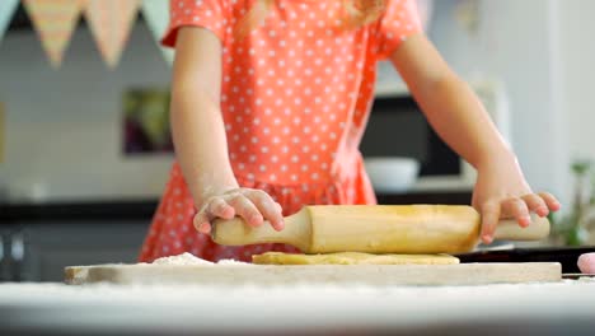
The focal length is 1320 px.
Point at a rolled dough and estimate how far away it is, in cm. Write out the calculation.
Position in the image: (354, 257)
Edges: (252, 257), (458, 260)
Apparent size = √((458 - 252)² + (260 - 257)²) = 206 px
Physical size ≈ 21.4 cm
Distance = focal length · physical size / apparent size = 1320 · 21.4 / 206 = 137.1 cm
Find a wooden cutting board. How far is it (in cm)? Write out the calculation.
Position in the image: (317, 274)
Edges: (65, 274), (561, 274)
Apparent size = 561 - 65 = 496 px
Physical size ≈ 48.0 cm
Distance = focal length · physical size / apparent size = 1320 · 48.0 / 496 = 127.7 cm
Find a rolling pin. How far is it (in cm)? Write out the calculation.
Position in the image: (376, 228)
Edges: (211, 231), (547, 228)
Apparent size = √((547 - 211)² + (231 - 228)²) = 336 px
Physical size ≈ 36.2 cm
Distance = focal length · physical size / apparent size = 1320 · 36.2 / 336 = 142.2 cm
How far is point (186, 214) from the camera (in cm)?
202.7
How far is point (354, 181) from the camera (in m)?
2.059
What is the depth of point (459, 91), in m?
1.907
